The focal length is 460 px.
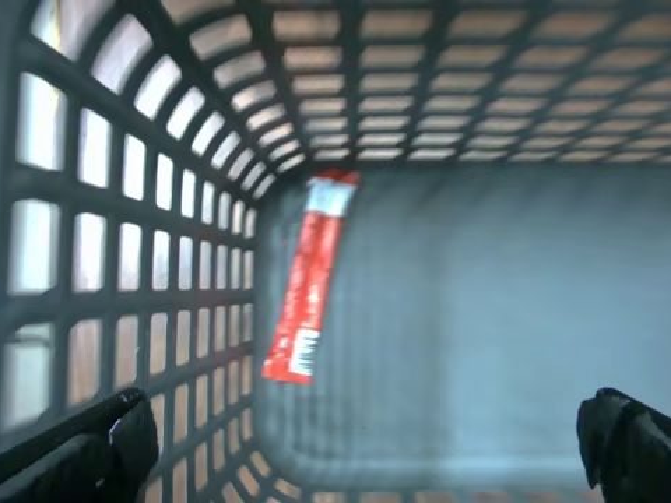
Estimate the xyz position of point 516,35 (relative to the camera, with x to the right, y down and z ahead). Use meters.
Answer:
(0.073, -0.087, 0.177)

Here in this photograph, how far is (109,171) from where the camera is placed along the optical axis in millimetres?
164

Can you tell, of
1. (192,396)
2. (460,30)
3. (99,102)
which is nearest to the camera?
(99,102)

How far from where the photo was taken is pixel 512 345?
1.034ft

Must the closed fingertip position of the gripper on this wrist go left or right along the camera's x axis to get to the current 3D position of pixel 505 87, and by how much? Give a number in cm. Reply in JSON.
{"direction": "right", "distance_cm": 7.6}

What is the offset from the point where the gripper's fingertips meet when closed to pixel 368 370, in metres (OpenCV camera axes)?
(0.016, 0.051, 0.225)

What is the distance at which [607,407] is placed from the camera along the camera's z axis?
8.7 cm

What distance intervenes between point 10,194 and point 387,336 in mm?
240

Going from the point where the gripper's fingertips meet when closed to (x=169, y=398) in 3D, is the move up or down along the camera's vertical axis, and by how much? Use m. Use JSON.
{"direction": "down", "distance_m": 0.032}

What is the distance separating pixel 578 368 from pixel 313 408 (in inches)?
7.51

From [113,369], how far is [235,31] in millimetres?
133

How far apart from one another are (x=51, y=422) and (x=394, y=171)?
24.9 centimetres

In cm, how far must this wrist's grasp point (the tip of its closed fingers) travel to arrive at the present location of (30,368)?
10.5

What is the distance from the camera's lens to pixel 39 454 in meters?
0.07

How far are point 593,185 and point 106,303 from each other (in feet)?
1.04

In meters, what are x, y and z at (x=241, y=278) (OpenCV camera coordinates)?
(-0.060, 0.017, 0.297)

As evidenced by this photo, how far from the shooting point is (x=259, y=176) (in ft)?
0.98

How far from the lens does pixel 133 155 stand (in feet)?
0.57

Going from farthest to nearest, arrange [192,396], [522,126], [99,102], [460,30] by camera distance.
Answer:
[522,126] > [192,396] > [460,30] > [99,102]

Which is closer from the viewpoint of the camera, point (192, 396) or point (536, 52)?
point (536, 52)

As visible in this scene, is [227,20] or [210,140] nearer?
[227,20]

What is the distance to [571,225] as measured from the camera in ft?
1.04

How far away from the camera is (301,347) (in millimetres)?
320

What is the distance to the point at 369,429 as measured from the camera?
31.6 cm

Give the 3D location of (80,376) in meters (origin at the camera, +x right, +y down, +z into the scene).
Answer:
(-0.083, 0.041, 0.155)

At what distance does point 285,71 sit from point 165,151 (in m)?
0.06

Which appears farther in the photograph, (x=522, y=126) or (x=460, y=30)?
(x=522, y=126)
